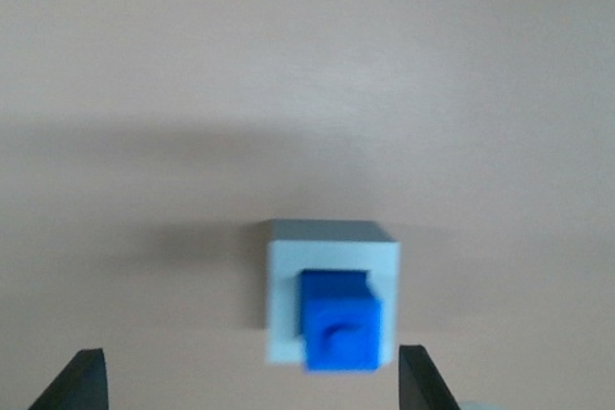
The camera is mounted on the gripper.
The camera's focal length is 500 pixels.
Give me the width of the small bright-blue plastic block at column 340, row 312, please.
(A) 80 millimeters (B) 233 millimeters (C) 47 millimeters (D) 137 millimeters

C

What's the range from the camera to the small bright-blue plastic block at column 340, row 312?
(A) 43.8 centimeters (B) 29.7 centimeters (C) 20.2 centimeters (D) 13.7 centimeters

B

